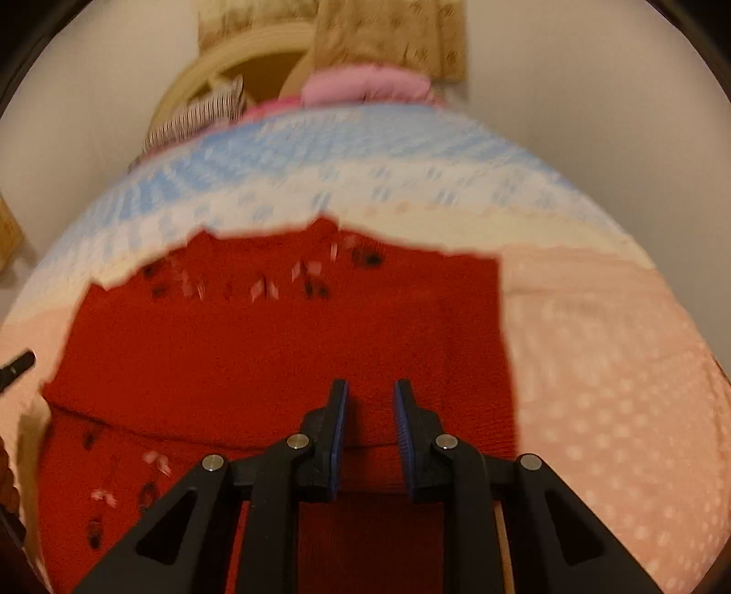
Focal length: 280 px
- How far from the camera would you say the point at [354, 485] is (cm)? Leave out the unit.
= 10.5
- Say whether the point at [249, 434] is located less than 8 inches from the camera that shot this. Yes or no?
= Yes
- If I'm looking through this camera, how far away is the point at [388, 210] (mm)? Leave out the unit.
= 260
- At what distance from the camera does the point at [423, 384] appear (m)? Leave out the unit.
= 0.131
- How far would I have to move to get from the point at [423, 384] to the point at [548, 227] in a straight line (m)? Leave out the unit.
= 0.240
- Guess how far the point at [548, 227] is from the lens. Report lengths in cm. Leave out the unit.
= 24.7
